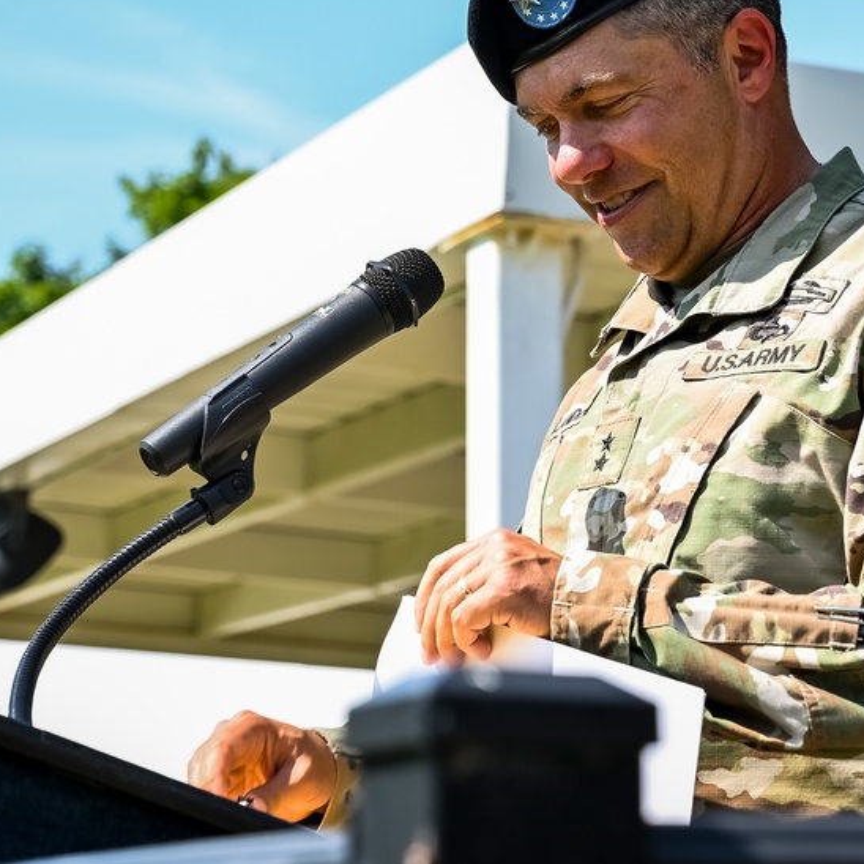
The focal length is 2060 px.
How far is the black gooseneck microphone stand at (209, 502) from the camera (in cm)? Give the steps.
Edge pixels: (262, 397), (26, 726)
Physical size across the line of sight ≈ 42.1 cm
Apparent size = √((262 - 26)² + (726 - 397)²) = 405 px
Distance = focal length · physical size / apparent size = 2060 · 42.1 / 405 = 214.1 cm
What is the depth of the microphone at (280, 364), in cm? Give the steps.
Edge pixels: (155, 475), (434, 260)
Physical size across the line of sight ≈ 37.5 cm
Apparent size = √((434 - 155)² + (475 - 260)²) = 352 px
Distance = focal length · physical size / apparent size = 2060 · 37.5 / 352 = 219.5 cm
